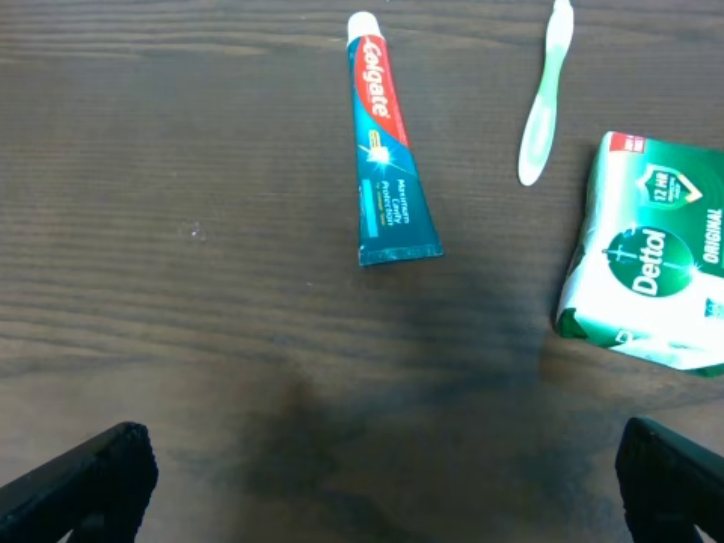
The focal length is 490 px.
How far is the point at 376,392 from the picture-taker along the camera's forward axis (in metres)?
0.181

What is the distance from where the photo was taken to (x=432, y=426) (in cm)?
17.3

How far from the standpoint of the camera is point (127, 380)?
0.635 feet

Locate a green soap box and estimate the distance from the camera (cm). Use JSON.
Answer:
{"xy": [661, 248], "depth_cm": 16.4}

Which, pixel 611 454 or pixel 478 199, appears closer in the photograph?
pixel 611 454

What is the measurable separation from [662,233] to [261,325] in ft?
0.500

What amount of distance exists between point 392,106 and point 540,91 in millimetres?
74

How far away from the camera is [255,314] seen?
20.1 cm

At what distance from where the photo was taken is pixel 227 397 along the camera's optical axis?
186 mm

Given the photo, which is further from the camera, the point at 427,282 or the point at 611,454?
the point at 427,282

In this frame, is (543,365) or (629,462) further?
(543,365)

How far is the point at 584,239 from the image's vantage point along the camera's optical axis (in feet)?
0.580

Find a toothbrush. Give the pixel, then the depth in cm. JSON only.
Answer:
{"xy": [545, 91], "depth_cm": 23.5}

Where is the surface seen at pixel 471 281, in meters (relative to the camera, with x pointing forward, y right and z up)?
(0.198, 0.044, -0.004)

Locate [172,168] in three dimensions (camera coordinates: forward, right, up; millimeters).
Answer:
(243, -93, 51)

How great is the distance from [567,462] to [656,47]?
218 mm

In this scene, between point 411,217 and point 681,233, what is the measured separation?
9.8 centimetres

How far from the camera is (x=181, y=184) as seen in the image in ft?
0.780

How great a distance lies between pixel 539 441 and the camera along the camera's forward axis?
0.167m

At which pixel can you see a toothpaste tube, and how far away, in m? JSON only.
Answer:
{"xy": [388, 144], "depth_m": 0.216}
